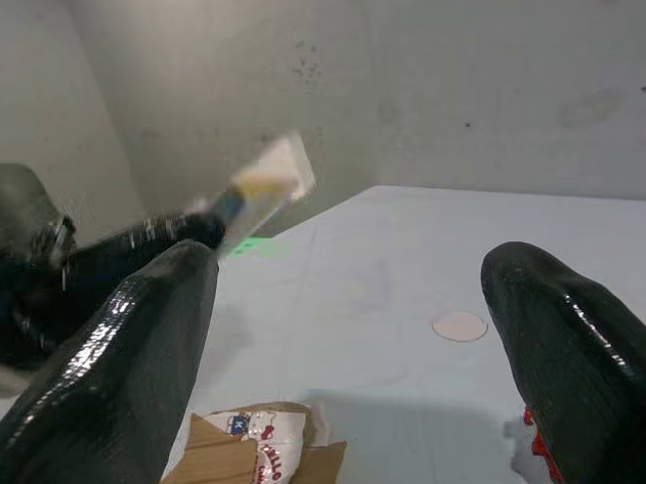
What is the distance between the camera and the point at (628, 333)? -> 64 mm
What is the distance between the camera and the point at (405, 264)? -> 537 mm
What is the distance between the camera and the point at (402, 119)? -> 848 mm
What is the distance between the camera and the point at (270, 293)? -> 533 mm
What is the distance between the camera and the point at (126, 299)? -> 69 mm
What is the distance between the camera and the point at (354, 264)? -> 565 mm
